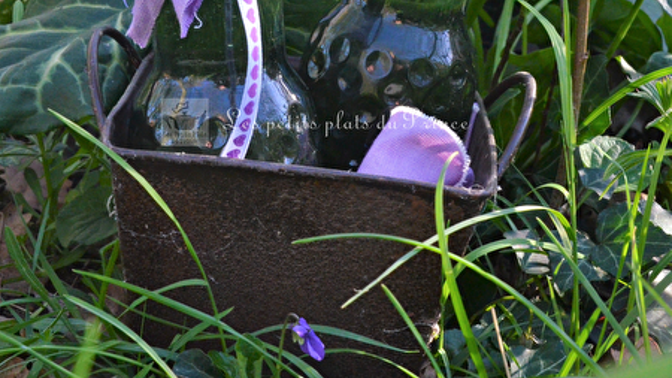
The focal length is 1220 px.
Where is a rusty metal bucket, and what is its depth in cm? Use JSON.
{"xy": [281, 217], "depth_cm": 53.9}
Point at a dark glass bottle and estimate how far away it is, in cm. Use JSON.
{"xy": [392, 35], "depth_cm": 58.6}
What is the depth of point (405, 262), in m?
0.543
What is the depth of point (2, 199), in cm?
76.6
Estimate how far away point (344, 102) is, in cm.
60.1
